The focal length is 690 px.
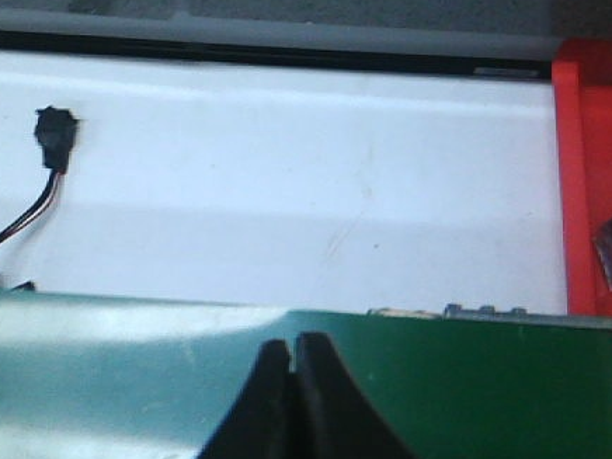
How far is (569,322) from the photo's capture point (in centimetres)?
30.1

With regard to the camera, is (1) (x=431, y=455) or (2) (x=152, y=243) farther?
(2) (x=152, y=243)

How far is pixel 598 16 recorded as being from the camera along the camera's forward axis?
0.351 m

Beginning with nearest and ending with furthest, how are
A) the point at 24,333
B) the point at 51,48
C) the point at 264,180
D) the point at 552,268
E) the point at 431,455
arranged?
1. the point at 431,455
2. the point at 24,333
3. the point at 552,268
4. the point at 264,180
5. the point at 51,48

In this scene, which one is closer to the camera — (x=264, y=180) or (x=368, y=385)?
(x=368, y=385)

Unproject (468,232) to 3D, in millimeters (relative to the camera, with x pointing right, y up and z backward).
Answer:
(91, -1, -391)

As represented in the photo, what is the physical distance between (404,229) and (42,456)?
21.6 centimetres

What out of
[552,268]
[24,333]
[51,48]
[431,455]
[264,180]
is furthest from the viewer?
[51,48]

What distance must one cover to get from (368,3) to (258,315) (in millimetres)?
173

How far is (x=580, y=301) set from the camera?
34.2cm

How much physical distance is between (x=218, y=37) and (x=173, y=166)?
0.287 feet

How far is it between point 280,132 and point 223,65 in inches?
2.44

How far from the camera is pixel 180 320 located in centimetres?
30.7

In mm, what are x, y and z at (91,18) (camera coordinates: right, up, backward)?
(-131, 129, -417)

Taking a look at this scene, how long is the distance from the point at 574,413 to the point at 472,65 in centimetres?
22.6

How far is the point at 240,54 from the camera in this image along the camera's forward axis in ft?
1.419

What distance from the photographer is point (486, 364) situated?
0.297 meters

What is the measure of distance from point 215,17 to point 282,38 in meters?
0.043

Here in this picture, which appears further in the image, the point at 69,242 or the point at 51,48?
the point at 51,48

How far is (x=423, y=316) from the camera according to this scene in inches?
11.98

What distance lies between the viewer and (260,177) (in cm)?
40.7

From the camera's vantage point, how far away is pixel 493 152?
0.409m

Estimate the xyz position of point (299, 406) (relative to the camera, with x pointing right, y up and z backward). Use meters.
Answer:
(-0.001, -0.023, -0.092)
